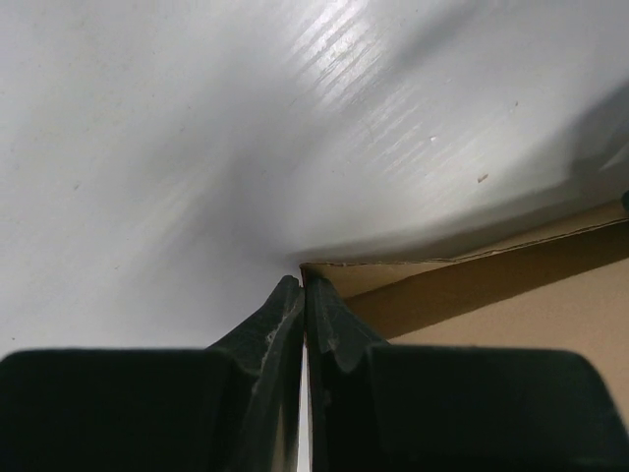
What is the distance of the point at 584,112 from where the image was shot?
137 mm

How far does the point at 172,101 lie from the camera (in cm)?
11.7

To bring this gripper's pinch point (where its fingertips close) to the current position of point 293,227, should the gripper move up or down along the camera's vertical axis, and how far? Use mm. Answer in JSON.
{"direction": "up", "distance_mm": 21}

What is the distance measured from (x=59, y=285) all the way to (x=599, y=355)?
0.241 meters

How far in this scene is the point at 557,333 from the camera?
6.97 inches

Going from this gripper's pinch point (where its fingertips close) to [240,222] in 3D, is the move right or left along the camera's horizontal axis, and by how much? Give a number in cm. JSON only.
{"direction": "left", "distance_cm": 2.4}

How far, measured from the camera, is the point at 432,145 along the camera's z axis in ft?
0.446

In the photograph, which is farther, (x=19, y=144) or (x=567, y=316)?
(x=567, y=316)

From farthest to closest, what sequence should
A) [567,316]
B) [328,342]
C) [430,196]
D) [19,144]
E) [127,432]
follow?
[567,316] > [430,196] > [19,144] > [328,342] > [127,432]

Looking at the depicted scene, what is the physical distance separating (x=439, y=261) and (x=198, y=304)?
102mm

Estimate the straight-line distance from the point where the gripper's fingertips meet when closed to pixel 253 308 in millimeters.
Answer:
30

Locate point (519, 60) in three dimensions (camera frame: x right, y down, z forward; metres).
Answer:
(0.068, -0.056, 0.125)

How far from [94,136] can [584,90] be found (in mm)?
164

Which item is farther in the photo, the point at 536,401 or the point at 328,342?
the point at 328,342

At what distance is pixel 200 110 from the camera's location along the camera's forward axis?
120mm

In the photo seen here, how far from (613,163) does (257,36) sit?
0.469 ft

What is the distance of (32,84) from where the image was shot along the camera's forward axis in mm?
110

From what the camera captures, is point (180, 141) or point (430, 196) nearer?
point (180, 141)

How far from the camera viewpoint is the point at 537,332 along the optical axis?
174 millimetres

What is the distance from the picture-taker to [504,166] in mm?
144

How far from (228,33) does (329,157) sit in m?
0.049

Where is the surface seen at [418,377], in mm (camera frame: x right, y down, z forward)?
(9, 12, 31)

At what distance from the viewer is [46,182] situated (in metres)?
0.125

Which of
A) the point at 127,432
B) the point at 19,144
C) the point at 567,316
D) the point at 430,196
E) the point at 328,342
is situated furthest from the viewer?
the point at 567,316

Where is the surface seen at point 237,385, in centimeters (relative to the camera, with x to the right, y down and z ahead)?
(-0.8, 1.6, 4.1)

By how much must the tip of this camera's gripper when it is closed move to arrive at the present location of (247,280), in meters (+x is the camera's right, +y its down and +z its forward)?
(-0.024, 0.001, 0.006)

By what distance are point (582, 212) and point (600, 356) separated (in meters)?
0.077
